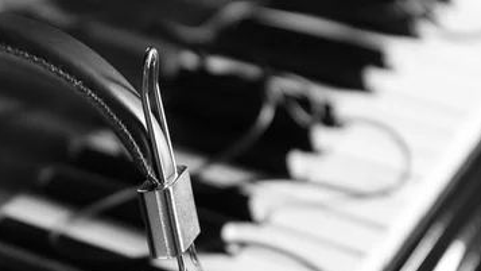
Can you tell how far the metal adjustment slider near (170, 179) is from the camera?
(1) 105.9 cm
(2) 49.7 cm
2
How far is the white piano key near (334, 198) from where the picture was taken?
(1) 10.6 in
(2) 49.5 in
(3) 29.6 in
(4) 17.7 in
3
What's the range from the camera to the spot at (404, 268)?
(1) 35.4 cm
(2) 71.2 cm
2
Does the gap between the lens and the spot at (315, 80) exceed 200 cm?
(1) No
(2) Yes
1
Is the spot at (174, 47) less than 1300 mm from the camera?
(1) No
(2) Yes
2
